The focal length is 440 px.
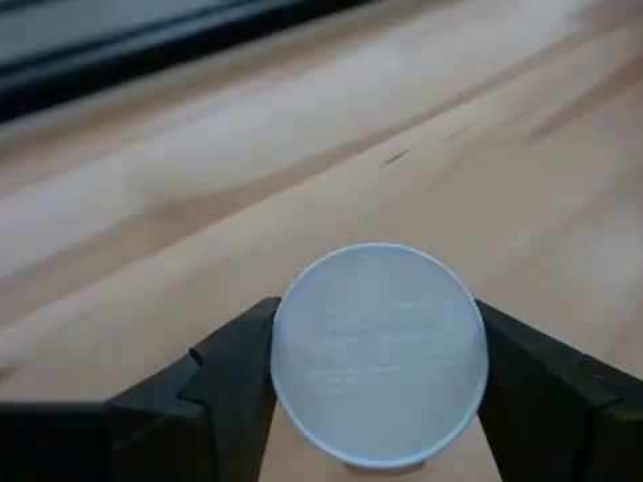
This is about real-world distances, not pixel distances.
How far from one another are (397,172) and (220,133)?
3.79 inches

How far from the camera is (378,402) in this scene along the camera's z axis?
0.085 metres

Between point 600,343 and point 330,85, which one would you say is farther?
point 330,85

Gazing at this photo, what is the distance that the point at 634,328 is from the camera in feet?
0.696

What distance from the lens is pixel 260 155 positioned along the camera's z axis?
227 millimetres

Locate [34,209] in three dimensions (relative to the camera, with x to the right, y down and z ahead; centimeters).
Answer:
(-12.8, -1.4, 19.7)

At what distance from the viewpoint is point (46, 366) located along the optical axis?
169 mm

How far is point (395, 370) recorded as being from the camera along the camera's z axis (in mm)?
87

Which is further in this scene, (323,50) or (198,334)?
(323,50)

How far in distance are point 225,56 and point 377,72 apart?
3.58 inches

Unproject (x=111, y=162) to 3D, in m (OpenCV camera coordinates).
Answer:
(-0.101, -0.038, 0.213)

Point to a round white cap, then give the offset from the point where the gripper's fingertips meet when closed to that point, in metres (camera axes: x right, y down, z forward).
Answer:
(379, 356), offset (-0.003, 0.004, -0.021)

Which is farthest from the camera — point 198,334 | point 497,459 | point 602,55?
point 602,55

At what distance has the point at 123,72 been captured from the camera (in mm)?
236

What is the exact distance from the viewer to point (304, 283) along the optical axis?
94mm

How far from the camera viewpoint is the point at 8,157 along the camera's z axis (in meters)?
0.207

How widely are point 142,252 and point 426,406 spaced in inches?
5.96

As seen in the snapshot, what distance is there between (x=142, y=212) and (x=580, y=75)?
297 millimetres
